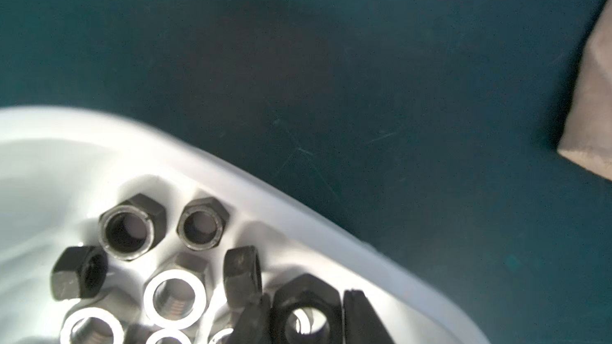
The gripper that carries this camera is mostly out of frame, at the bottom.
Prompt: What's the offset between my fingertips and the dull black nut @ (240, 264), per axis of my own frame? Measure in cm.
Response: left by 2.8, up by 0.8 and forward by 1.7

Prompt: 4 centimetres forward along the gripper axis — would that still leave it short of the silver nut @ (174, 295)? Reply YES or NO.
Response: NO

Prompt: Please say if the silver nut @ (174, 295) is on the left or right of the tool.
Response: left

